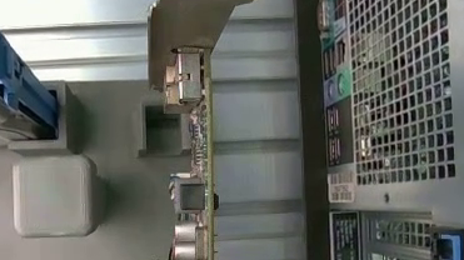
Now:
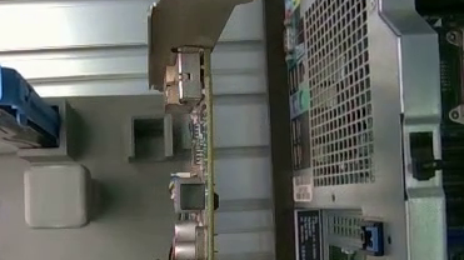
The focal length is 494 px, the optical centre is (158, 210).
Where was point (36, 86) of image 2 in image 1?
[32, 68]
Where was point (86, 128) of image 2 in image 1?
[90, 117]
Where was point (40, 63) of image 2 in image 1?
[36, 44]
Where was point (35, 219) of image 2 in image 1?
[28, 222]
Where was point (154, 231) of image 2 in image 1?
[167, 237]
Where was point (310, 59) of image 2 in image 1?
[354, 35]
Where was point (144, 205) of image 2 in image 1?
[155, 207]
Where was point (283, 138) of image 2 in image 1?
[316, 129]
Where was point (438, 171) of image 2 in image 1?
out of view
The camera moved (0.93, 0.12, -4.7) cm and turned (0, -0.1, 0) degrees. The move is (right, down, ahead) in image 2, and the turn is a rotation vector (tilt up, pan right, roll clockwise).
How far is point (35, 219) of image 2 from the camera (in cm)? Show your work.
Same point in image 1: (28, 222)
Lens distortion: small
Corrected for the turn = (28, 222) rotated by (0, 0.1, 0) degrees = (29, 222)
Disparity in x = 29 - 35 = -6 px, too small to triangulate
Estimated depth ≈ 22.1 cm
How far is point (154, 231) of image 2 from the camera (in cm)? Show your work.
Same point in image 1: (167, 237)
Lens distortion: small
Corrected for the turn = (167, 237) rotated by (0, 0.1, 0) degrees = (168, 237)
Disparity in x = 168 - 154 = 14 px
Pixels from centre = 168 - 158 = 10 px
Depth = (focal length * move right - pixels from centre * move ahead) / disparity = (494 * 0.93 - 10 * (-4.7)) / 14 = (459.42 - (-47)) / 14 = 506.42 / 14 = 36.2 cm
